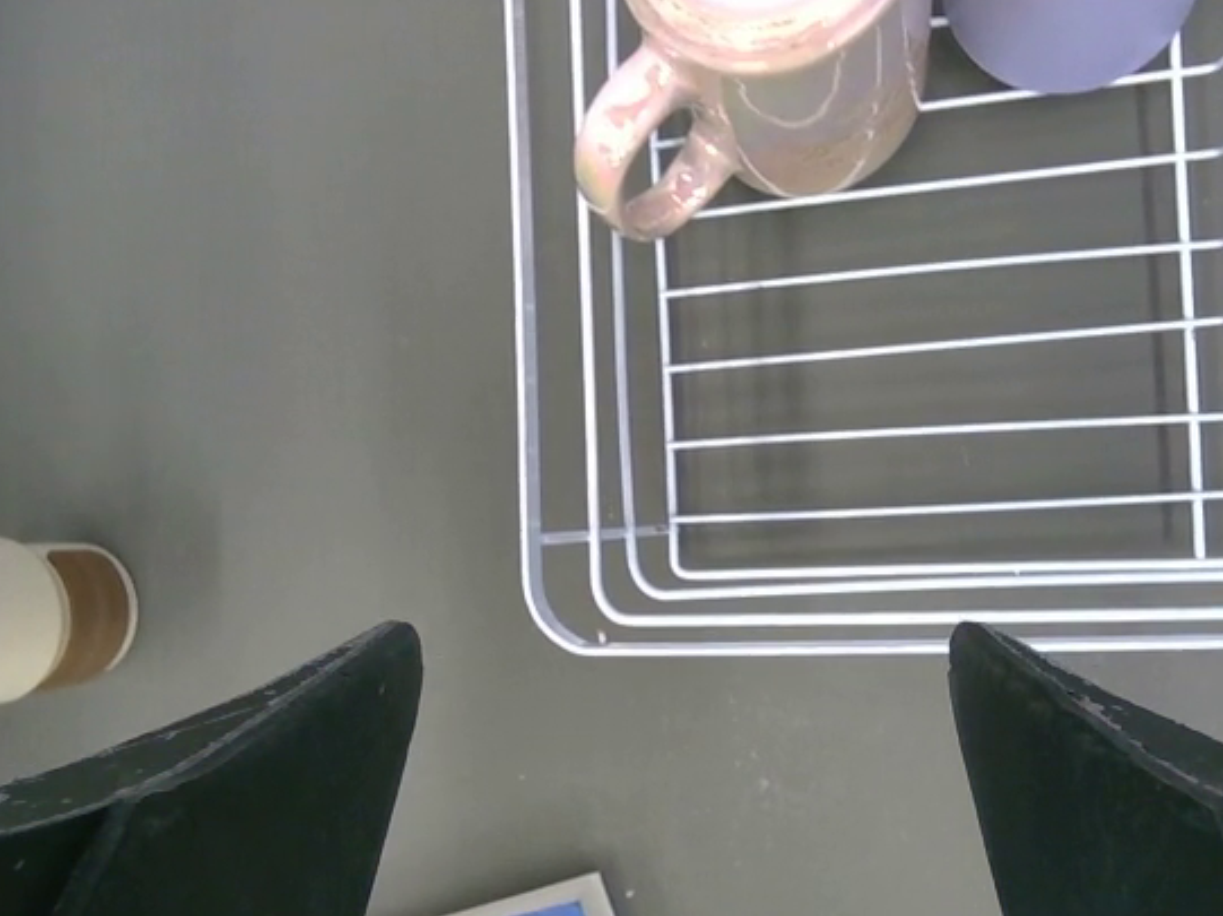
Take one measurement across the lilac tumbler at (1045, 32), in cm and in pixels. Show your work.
True size ~ 7.4 cm
Opposite edges: (952, 32), (1176, 32)
Size in pixels = 1176 - 952 = 224 px
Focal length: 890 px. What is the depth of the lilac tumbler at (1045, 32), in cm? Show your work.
Distance from the camera = focal length * true size / size in pixels = 890 * 7.4 / 224 = 29.4 cm
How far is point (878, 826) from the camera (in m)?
0.347
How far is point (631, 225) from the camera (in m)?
0.294
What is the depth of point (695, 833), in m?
0.362
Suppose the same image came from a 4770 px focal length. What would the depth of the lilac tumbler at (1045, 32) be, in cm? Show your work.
Distance from the camera = focal length * true size / size in pixels = 4770 * 7.4 / 224 = 157.6 cm
